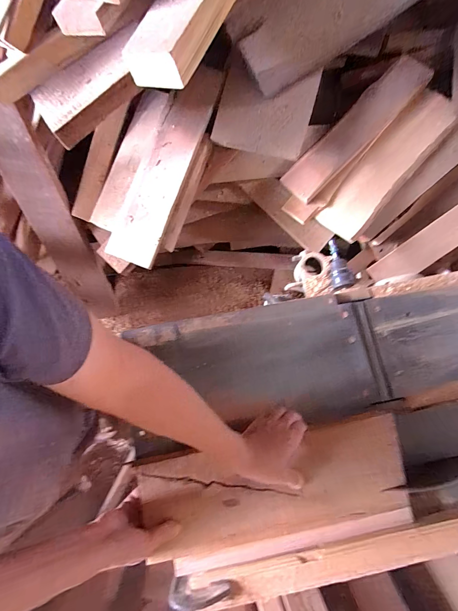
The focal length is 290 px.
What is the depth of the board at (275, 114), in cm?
87.9
